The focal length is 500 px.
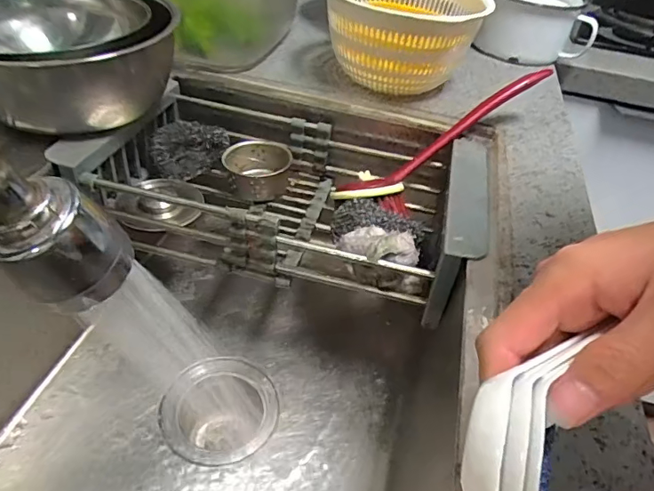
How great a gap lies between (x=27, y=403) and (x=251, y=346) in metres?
0.210

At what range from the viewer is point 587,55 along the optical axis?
0.747 metres

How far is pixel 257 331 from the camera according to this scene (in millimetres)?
552

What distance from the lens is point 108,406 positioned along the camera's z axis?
0.464m

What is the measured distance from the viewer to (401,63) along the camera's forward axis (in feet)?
1.787

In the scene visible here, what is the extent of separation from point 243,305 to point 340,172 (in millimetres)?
190

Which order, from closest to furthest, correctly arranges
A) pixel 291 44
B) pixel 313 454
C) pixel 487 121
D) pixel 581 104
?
pixel 313 454
pixel 487 121
pixel 291 44
pixel 581 104

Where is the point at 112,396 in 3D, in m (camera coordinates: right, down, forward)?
(-0.201, 0.141, 0.471)

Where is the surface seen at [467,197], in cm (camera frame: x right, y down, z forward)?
(12.6, -4.2, 44.8)

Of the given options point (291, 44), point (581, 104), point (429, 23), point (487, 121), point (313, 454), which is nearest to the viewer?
point (313, 454)

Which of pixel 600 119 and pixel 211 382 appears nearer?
pixel 211 382

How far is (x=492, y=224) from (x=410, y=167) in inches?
5.32

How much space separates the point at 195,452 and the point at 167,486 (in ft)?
0.114

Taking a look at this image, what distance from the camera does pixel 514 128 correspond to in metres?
0.563

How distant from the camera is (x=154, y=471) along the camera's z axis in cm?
42.8

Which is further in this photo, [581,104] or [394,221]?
[581,104]

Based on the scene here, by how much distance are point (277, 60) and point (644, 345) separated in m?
0.556

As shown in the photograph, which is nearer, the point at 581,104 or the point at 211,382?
the point at 211,382

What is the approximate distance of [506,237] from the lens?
1.355 feet

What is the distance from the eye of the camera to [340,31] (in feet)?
1.828

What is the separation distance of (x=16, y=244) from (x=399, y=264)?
0.947ft

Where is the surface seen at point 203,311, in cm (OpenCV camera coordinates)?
(-13.9, 7.5, 56.4)

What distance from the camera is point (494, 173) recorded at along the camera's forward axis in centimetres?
48.7
